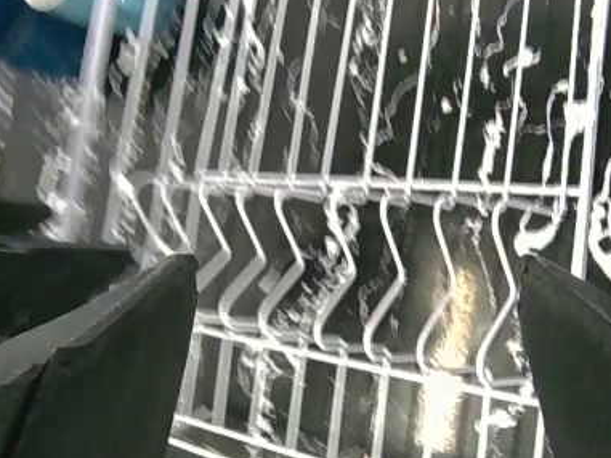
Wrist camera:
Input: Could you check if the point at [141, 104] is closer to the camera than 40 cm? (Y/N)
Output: N
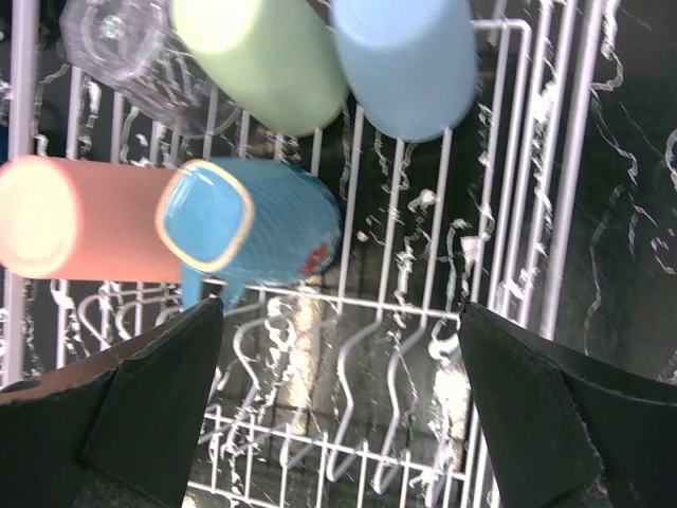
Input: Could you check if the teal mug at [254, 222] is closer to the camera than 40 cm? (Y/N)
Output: Y
